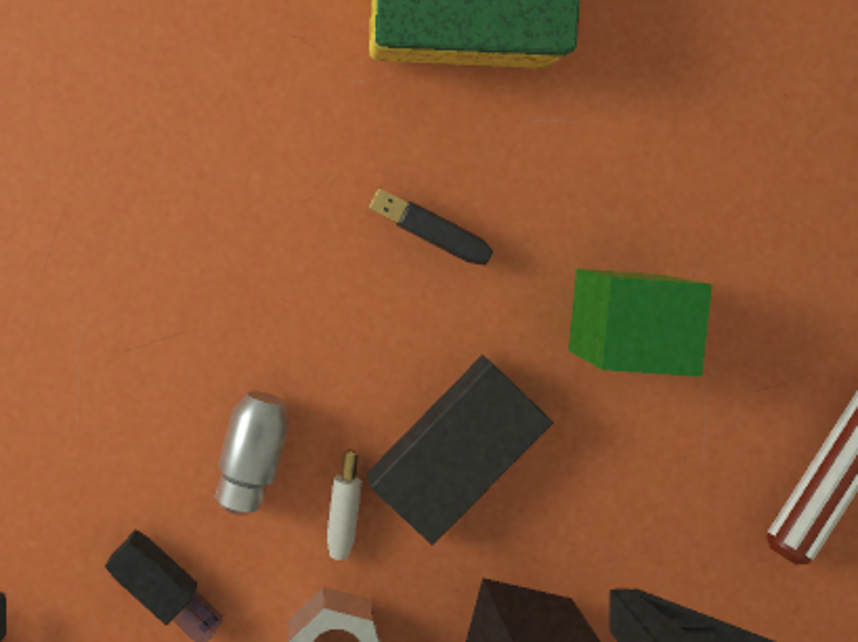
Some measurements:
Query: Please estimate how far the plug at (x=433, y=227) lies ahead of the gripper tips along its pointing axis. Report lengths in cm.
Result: About 16.7 cm, forward only.
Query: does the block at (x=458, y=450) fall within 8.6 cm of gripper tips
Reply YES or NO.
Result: NO
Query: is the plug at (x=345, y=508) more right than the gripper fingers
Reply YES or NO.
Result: YES
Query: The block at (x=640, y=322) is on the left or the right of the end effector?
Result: Right, that's it.
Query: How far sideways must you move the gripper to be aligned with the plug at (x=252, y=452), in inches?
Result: Looks like 0.8 in to the left.
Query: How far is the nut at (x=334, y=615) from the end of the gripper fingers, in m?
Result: 0.186 m in a straight line.
